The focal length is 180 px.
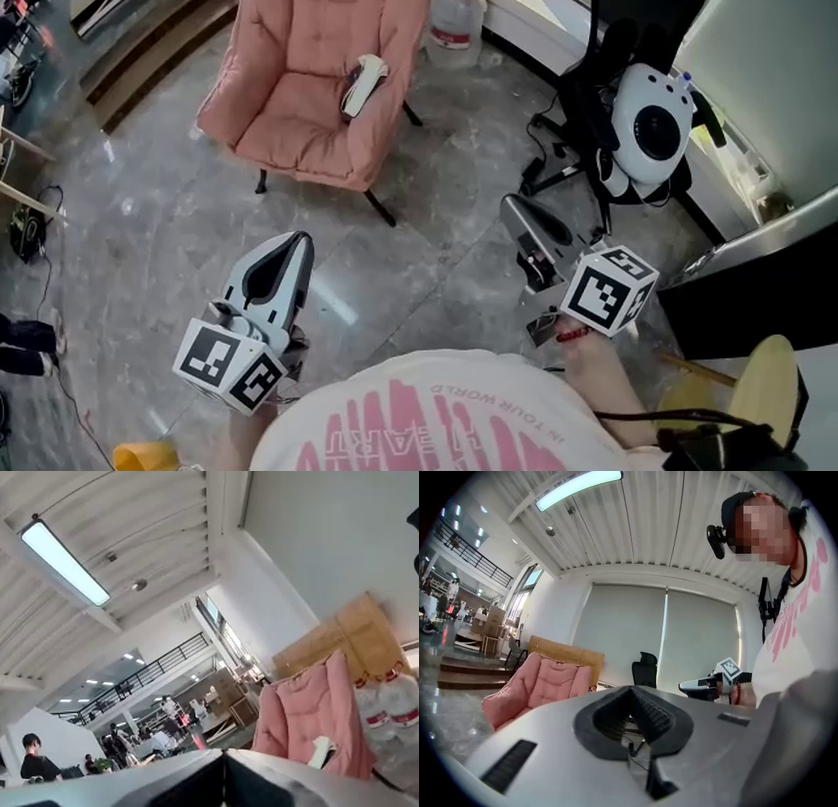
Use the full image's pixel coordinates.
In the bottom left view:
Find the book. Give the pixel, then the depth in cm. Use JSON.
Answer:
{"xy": [321, 752], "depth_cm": 49.0}

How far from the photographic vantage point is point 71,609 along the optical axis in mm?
2027

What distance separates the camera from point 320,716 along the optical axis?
748 millimetres

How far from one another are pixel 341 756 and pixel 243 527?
2417mm

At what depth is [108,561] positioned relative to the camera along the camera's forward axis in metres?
1.905

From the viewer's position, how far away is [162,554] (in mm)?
2312

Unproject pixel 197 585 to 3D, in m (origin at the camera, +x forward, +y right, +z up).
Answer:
(3.025, -0.204, 0.883)

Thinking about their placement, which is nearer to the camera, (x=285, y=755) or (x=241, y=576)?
(x=285, y=755)

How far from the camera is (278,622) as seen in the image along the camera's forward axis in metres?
2.202

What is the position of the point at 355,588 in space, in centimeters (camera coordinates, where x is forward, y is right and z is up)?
(115.3, 107.9, 40.7)

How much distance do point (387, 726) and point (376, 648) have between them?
0.549 metres

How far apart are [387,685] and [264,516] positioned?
1805 millimetres

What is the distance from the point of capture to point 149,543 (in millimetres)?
2045

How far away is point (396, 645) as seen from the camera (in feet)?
2.717

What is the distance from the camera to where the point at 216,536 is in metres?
2.291

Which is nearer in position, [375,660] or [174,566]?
[375,660]

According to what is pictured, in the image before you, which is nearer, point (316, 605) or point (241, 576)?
point (316, 605)

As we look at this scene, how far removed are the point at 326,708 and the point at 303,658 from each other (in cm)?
130.9
